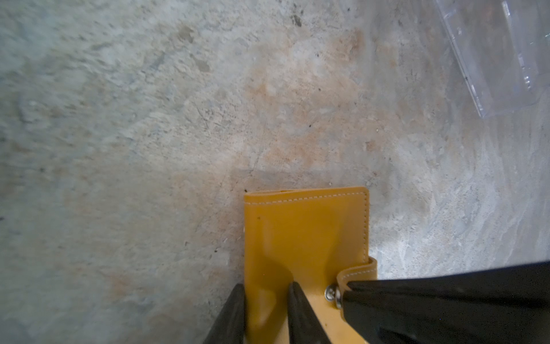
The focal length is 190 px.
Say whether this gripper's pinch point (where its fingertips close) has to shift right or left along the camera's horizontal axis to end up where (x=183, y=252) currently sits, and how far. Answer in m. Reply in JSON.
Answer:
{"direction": "left", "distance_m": 0.035}

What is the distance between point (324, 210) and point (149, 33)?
0.339 feet

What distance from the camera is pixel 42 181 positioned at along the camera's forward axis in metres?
0.064

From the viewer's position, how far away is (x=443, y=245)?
161mm

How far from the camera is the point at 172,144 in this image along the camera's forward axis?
7.8 cm

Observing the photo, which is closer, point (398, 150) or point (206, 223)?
point (206, 223)

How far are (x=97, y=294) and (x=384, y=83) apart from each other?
0.180 metres

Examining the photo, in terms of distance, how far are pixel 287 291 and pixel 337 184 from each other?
0.199 feet

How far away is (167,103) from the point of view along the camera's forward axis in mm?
77

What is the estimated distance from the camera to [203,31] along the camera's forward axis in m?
0.082

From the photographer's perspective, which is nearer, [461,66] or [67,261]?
[67,261]

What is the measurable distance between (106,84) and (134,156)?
25 mm

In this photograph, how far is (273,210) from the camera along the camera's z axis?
0.088 metres

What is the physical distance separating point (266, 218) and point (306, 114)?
5.6 cm

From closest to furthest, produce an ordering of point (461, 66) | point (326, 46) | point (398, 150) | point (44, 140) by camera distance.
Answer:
point (44, 140)
point (326, 46)
point (398, 150)
point (461, 66)

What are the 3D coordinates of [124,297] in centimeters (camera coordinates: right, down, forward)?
(-5.5, 4.2, 7.3)

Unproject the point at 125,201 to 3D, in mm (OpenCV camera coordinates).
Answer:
(-54, 7, 73)

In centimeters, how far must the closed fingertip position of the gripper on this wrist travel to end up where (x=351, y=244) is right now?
5.1

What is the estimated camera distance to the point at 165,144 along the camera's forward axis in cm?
7.7

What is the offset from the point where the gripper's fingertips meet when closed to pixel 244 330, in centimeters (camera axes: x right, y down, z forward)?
(-1.0, 1.1, -1.1)

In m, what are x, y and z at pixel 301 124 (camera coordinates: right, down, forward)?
(0.018, -0.028, 0.102)

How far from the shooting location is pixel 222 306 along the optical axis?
8.8cm

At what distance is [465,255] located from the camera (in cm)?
17.6

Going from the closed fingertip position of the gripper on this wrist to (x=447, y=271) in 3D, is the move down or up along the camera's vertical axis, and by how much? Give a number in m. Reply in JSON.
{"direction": "down", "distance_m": 0.023}

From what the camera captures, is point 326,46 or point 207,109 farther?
point 326,46

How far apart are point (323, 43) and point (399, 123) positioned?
7.5 cm

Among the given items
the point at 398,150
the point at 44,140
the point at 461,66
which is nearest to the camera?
the point at 44,140
